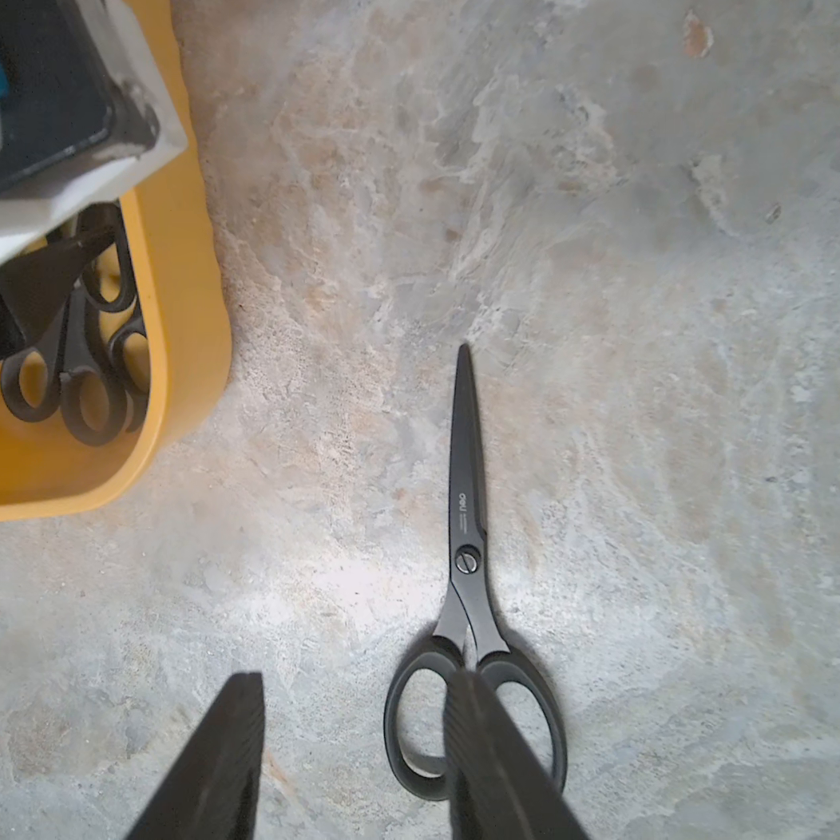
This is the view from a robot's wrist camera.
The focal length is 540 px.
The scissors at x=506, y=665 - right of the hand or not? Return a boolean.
true

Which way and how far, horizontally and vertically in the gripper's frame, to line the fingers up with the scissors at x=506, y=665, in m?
0.057 right and 0.093 down

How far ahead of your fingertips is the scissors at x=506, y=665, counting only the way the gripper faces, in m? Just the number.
0.077

